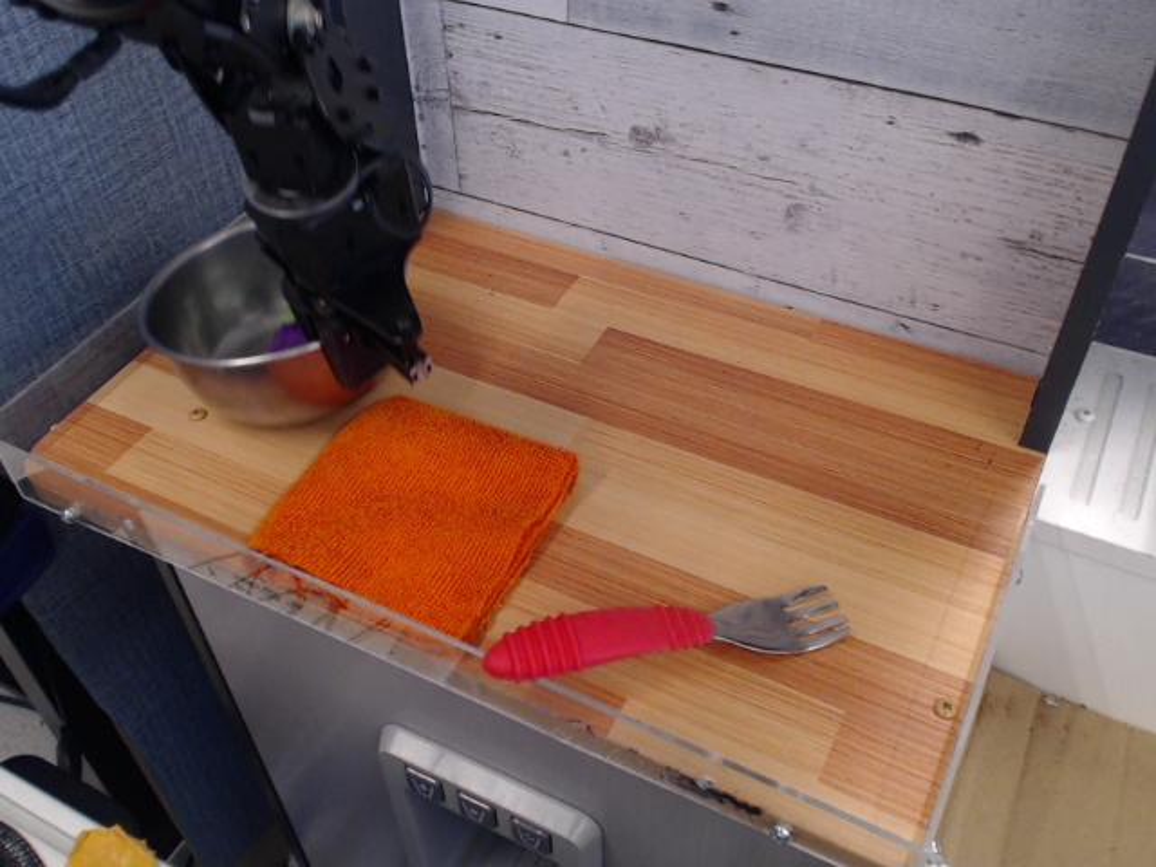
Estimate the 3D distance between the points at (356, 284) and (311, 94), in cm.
8.0
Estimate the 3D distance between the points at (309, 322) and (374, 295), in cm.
5.0
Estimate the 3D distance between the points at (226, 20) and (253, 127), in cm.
6.3
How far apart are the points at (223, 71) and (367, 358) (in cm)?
13.4
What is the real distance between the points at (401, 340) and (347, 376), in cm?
5.9
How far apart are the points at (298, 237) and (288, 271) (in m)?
0.050
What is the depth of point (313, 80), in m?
0.327
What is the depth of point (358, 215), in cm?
39.3
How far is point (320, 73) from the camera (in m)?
0.329
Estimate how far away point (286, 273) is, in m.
0.433
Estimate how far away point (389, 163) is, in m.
0.387
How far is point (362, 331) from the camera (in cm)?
42.3
